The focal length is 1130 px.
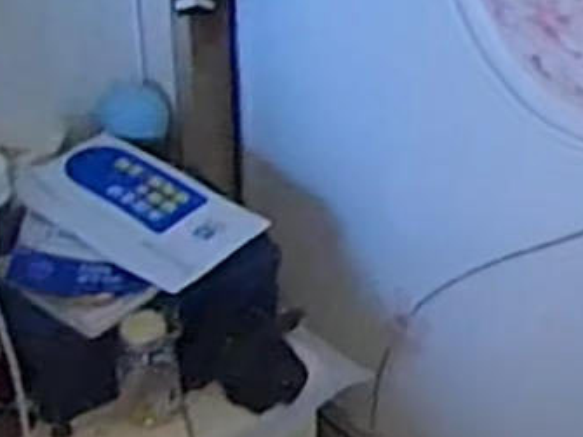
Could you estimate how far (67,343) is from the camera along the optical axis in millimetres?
912

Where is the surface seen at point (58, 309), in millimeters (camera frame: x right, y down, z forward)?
(-184, 72, 906)

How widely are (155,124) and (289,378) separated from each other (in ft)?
0.989

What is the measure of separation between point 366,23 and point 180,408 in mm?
429

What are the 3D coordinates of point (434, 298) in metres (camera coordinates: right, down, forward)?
(0.138, 0.077, 1.087)

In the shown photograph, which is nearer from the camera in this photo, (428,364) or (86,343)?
(86,343)

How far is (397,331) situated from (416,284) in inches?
2.13

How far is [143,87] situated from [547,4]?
17.99 inches

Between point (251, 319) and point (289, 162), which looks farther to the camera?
point (289, 162)

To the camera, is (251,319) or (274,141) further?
(274,141)

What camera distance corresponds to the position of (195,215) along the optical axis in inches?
39.83

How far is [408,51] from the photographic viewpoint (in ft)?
3.705

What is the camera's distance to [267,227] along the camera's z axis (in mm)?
1015

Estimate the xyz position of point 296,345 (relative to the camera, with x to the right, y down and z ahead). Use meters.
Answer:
(0.005, 0.120, 1.069)

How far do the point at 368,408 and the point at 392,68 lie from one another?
365mm

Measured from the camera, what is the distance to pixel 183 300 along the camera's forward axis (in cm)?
96.8

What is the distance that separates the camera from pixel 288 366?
1025 mm

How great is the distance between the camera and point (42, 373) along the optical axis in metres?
0.902

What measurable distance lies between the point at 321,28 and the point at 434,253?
0.257 meters

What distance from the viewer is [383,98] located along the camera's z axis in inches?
46.55

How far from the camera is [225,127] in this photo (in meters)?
1.163
